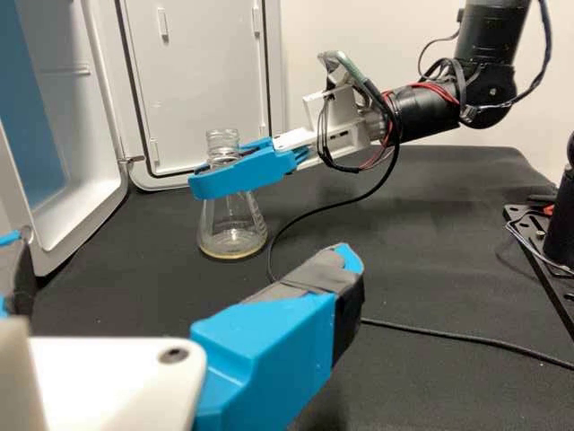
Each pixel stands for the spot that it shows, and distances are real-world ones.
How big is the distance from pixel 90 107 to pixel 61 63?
6.1 cm

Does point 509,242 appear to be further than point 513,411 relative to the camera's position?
Yes

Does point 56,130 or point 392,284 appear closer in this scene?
point 392,284

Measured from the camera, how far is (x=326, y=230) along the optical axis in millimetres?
491

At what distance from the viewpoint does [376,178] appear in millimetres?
650

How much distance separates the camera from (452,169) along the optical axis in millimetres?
674

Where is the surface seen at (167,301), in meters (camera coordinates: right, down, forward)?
(-0.109, 0.078, 0.374)

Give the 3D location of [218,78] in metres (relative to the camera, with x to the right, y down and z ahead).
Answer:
(-0.102, -0.212, 0.616)

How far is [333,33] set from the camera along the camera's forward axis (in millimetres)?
737

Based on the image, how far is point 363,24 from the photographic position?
0.72 meters

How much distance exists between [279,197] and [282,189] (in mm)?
32

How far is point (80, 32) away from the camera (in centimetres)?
52.2

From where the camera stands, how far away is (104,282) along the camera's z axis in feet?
1.33

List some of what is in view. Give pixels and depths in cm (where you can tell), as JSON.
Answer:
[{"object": "flask", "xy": [230, 225], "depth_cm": 40.1}, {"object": "black cable", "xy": [378, 324]}]

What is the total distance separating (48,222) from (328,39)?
556mm

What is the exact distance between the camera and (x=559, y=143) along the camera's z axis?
2.498 ft

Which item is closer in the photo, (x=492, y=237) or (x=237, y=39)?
(x=492, y=237)

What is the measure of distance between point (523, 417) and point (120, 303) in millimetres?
327
